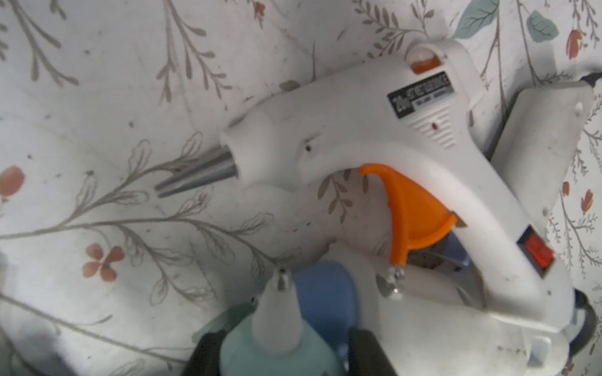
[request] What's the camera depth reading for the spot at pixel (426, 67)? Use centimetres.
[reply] 12.0
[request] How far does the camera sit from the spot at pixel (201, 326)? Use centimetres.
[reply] 11.9
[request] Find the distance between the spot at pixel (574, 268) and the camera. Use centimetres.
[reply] 24.9
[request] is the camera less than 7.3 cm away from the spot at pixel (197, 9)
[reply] no
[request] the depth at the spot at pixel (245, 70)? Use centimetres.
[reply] 10.9
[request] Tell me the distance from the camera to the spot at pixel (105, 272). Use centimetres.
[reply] 10.0
